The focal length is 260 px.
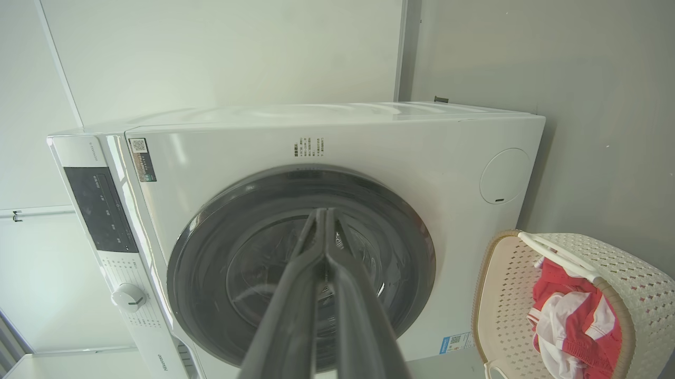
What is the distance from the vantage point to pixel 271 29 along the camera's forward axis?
0.87 metres

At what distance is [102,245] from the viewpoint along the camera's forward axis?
0.51 meters

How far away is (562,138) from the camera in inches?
18.07

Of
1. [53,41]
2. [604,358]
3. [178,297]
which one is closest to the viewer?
[604,358]

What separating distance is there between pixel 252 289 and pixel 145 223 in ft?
0.76

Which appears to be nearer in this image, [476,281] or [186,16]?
[476,281]

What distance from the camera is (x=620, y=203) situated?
373mm

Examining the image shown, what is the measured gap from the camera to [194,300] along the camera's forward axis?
476 mm

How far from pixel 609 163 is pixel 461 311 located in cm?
40.6

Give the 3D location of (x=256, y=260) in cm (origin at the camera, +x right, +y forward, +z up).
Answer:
(-16.4, 52.1, -9.9)

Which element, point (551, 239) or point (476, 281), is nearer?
point (551, 239)

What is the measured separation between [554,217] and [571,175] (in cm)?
8.5

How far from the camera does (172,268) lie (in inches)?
17.31

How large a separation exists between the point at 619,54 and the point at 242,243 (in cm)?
66.2

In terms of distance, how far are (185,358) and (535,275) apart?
2.603 feet

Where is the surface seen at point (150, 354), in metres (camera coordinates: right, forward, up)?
(-0.459, 0.625, -0.352)

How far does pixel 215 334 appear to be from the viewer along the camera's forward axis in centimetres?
51.6

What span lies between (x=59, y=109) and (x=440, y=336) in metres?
1.40

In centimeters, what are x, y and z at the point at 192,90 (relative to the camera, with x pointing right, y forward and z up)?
(-51.5, 91.1, 42.7)

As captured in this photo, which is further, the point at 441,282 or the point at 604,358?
the point at 441,282

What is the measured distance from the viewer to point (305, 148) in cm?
42.2

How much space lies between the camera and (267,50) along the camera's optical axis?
2.922ft

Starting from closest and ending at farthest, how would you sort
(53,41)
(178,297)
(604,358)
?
1. (604,358)
2. (178,297)
3. (53,41)
